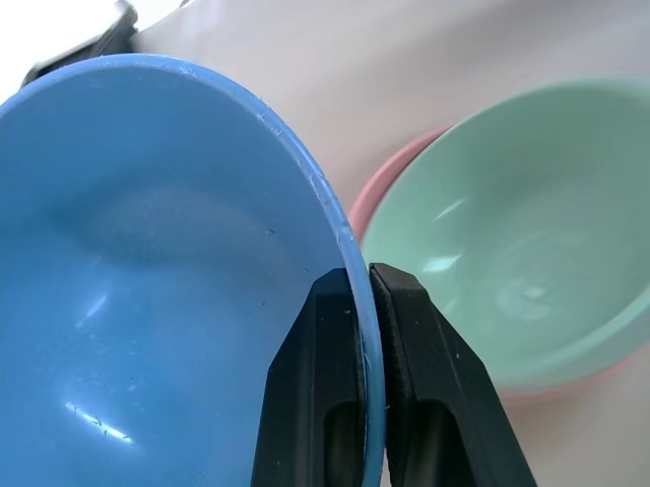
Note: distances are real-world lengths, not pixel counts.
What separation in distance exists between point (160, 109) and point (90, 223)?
0.062 m

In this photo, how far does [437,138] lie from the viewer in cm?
26.5

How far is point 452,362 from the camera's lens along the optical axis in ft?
0.206

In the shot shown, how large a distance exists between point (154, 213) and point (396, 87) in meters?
0.242

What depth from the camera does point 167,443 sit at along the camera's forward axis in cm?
13.1

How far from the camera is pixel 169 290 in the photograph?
0.134 metres

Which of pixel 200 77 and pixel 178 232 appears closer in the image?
pixel 200 77

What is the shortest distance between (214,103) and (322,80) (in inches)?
11.89

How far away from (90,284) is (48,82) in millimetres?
72

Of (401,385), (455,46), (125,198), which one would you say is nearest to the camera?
(401,385)

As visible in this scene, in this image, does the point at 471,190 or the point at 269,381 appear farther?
the point at 471,190

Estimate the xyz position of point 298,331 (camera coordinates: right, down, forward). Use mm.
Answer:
(-5, 14, 68)

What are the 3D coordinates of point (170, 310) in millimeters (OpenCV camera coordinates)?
(-53, 21, 135)

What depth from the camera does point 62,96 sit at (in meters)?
0.097

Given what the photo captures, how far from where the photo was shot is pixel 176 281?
0.436ft

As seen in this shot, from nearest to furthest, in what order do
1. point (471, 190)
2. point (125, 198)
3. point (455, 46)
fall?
1. point (125, 198)
2. point (471, 190)
3. point (455, 46)

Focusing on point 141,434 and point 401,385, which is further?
point 141,434

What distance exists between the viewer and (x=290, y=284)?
0.376ft

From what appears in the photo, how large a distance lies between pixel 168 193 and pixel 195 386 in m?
0.063

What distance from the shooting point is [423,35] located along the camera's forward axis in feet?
1.072

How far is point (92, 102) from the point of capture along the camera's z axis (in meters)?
0.098

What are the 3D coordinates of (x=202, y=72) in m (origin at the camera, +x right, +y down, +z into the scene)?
(-0.025, -0.035, 0.079)

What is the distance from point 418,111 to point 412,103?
1.1 cm
